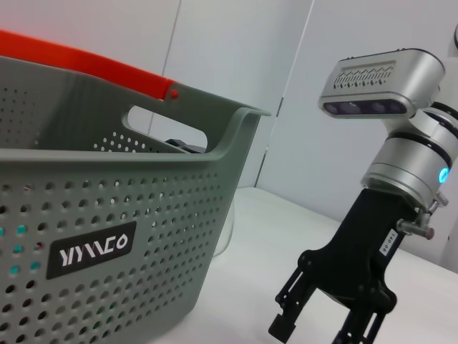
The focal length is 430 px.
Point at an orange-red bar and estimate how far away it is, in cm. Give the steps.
Pixel: (19, 46)
Endpoints: (82, 72), (88, 52)
Size in the image = sqrt((88 - 82)^2 + (72 - 52)^2) = 21 px
Real size: about 2.2 cm
Depth = focal length * real size / size in the image = 430 * 2.2 / 21 = 45.0 cm
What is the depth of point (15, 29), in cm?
42.9
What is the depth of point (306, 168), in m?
0.93
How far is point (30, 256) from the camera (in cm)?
20.9
